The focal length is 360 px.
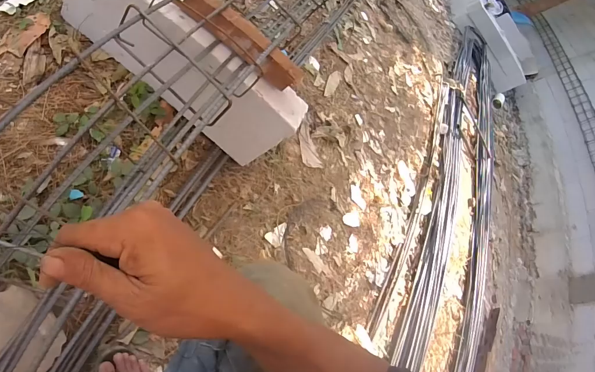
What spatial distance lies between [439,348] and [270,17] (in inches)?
55.45

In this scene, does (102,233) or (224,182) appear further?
(224,182)

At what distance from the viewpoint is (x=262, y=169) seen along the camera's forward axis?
921mm

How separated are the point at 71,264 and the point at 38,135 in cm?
52.8

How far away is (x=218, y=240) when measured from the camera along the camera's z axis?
0.773 metres

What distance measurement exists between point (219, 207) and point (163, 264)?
2.020ft

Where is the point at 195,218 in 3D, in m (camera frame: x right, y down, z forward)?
(-0.217, 0.067, 0.743)

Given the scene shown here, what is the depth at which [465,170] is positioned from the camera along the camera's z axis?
1930mm

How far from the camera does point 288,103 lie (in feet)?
2.413

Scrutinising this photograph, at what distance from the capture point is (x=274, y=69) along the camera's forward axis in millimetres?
679

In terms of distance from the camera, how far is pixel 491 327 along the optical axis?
5.412ft

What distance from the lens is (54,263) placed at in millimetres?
169

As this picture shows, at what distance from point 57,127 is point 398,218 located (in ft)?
3.698

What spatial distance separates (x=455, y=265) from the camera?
1.531 m

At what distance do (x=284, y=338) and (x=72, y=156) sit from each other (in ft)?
1.841

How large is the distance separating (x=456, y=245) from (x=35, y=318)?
1.636 meters

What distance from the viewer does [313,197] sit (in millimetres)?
1018

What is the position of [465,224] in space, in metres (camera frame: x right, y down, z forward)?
(0.881, 0.167, 1.718)

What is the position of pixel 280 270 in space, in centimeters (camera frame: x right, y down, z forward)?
(-1.8, 9.4, 39.1)
